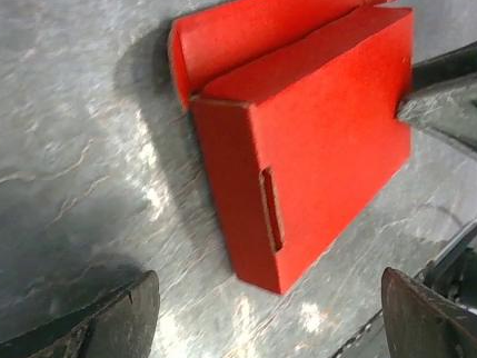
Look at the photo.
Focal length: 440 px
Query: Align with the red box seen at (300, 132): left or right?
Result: right
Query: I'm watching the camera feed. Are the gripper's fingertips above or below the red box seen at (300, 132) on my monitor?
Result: below
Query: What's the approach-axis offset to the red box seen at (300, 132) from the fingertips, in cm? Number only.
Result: 4.2
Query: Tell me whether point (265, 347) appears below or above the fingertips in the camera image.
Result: below
